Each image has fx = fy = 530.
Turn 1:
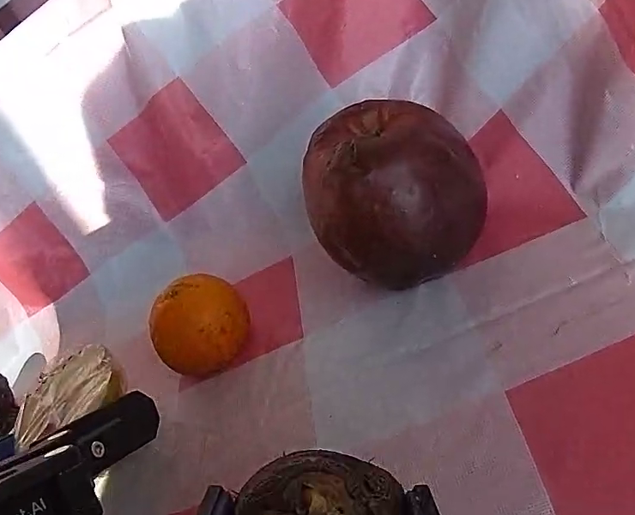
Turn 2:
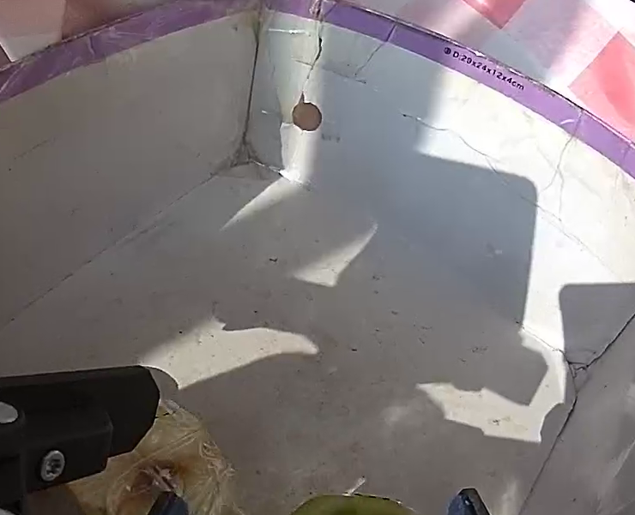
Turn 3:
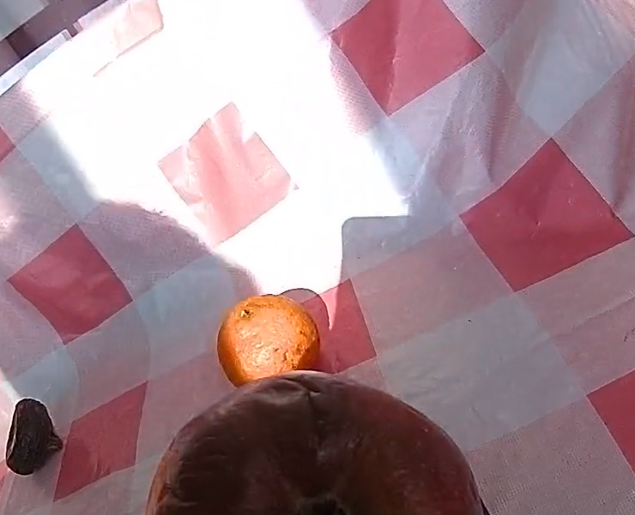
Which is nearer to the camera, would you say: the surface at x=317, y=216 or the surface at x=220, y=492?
the surface at x=220, y=492
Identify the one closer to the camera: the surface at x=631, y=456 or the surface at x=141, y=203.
the surface at x=631, y=456
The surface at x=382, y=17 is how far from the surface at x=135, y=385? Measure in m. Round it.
0.22 m
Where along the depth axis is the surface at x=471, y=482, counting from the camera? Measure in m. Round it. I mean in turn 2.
0.20 m
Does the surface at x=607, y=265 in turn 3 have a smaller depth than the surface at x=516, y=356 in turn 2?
yes
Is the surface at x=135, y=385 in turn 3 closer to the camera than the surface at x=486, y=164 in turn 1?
no
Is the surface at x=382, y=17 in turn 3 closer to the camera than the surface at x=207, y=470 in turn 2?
no
